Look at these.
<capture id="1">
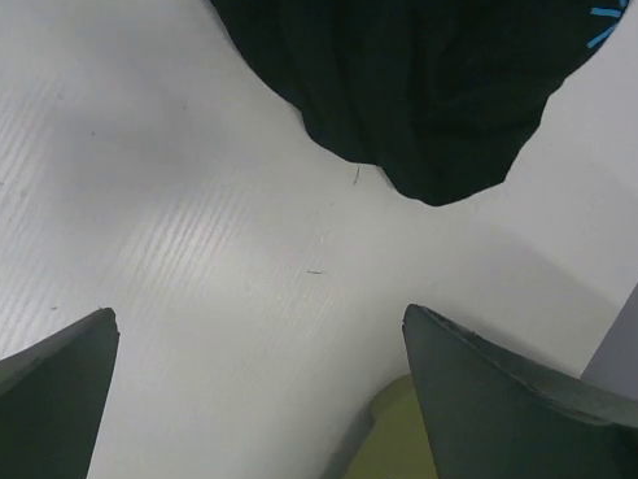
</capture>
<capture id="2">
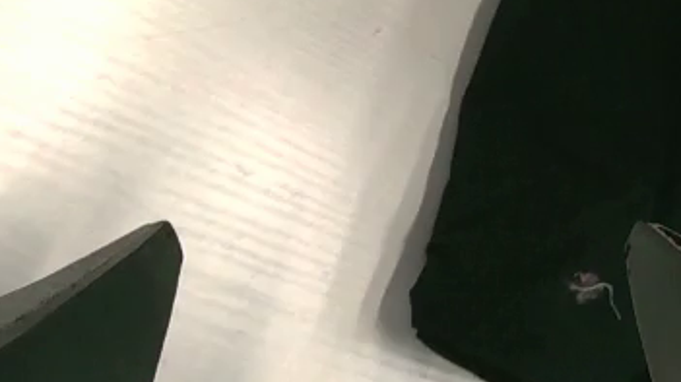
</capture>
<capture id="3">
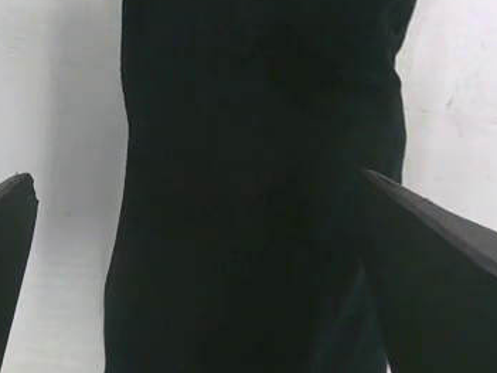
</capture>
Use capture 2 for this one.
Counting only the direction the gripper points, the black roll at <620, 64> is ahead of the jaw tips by twelve centimetres.
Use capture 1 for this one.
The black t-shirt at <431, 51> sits twenty-eight centimetres from the camera.
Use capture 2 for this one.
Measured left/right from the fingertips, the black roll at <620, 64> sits eight centimetres right.
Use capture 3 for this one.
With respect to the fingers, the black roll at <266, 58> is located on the right.
